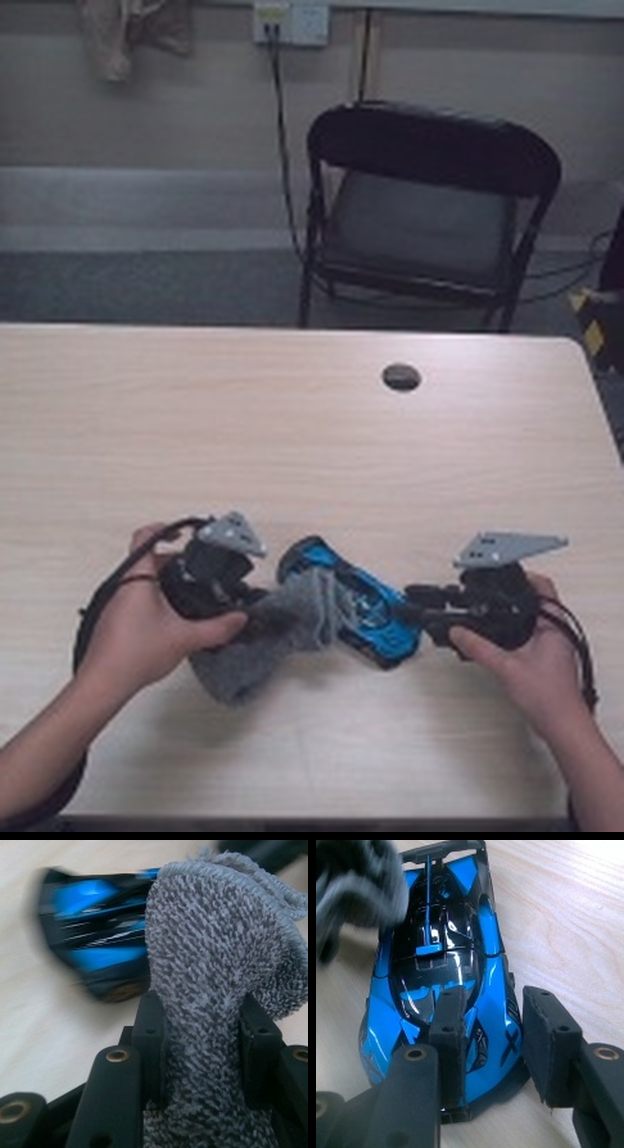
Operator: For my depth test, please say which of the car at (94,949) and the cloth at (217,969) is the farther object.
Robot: the car
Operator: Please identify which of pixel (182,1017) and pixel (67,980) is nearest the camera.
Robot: pixel (182,1017)
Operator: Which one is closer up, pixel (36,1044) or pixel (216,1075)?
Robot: pixel (216,1075)
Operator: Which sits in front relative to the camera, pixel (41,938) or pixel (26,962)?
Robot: pixel (41,938)
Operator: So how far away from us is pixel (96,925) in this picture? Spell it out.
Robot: fourteen centimetres
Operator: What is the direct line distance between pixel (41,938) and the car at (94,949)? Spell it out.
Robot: two centimetres
